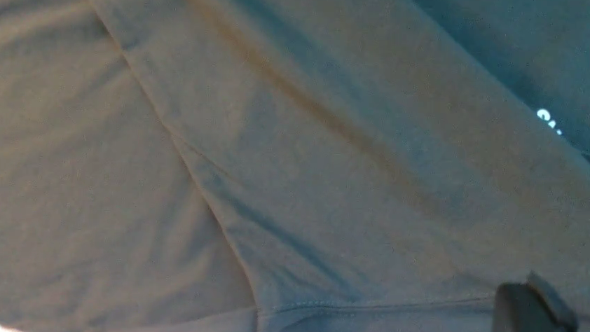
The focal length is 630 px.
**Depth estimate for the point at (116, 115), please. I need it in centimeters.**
37.3cm from the camera.

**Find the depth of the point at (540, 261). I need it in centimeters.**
It's about 28.8cm away.

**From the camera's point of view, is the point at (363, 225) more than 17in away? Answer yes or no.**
No

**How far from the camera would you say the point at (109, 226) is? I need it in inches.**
Estimated at 13.9in.

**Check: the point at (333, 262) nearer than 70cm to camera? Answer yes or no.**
Yes

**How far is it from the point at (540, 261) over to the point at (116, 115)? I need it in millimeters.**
Somewhere around 243mm.

